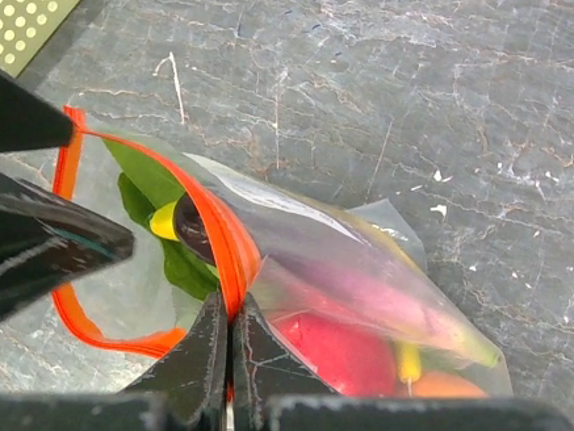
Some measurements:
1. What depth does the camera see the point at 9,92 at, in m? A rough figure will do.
Around 0.21 metres.
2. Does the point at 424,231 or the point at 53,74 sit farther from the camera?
The point at 53,74, by depth.
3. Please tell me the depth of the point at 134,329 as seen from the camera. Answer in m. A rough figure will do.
Approximately 0.37 metres.
